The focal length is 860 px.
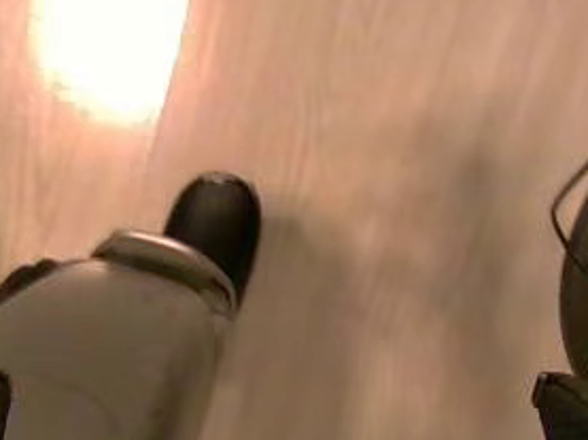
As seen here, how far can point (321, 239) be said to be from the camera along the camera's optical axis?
60.5 centimetres

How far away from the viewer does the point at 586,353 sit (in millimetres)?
617

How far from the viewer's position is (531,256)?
0.617m

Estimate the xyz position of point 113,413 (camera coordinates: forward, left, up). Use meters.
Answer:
(0.184, 0.040, -0.043)

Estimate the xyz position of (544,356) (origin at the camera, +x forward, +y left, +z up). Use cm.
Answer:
(62.2, -17.5, -9.7)

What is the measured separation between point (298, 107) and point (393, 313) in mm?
158

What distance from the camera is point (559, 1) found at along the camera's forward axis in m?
0.601

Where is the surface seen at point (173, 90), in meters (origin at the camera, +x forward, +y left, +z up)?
(0.590, 0.083, 0.088)

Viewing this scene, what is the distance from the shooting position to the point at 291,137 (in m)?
0.598

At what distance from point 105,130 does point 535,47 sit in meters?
0.293

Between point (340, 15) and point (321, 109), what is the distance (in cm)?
6.2

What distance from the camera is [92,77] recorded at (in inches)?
23.05

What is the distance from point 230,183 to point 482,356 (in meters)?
0.216

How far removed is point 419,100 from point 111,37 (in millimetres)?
212

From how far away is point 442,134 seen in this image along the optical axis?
1.983ft

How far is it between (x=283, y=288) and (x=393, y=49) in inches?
6.94

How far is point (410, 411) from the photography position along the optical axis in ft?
2.031

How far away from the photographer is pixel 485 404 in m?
0.623
